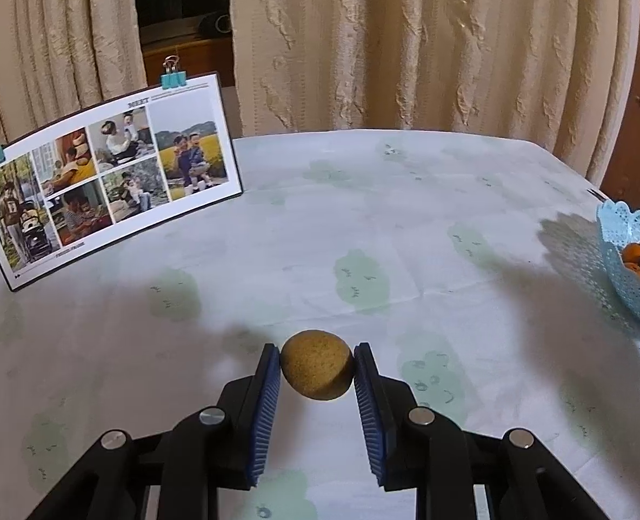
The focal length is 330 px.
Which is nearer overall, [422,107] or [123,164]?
[123,164]

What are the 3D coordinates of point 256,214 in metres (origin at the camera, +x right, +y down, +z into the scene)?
(-0.064, -0.046, 0.330)

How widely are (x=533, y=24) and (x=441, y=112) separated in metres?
0.372

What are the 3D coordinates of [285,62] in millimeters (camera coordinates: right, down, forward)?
(-67, -388, 568)

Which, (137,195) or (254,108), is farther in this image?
(254,108)

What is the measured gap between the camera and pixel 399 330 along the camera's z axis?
0.735 ft

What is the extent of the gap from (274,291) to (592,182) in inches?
46.05

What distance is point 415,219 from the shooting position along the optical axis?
32.7cm

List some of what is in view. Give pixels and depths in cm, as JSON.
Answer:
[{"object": "tan fruit", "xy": [316, 372], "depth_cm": 10.8}, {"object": "desk", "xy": [428, 214], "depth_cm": 33.4}]

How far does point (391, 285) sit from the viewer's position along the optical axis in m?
0.257

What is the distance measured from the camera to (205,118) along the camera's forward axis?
31.2cm

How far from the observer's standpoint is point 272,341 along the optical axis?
0.708ft

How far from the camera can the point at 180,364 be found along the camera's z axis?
7.83 inches

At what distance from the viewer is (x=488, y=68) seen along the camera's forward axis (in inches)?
26.76

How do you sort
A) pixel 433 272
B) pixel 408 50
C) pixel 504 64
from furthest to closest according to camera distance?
pixel 504 64 > pixel 408 50 > pixel 433 272

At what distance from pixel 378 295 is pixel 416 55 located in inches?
20.89

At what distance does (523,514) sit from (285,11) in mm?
701

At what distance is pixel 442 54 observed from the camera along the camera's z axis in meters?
0.603
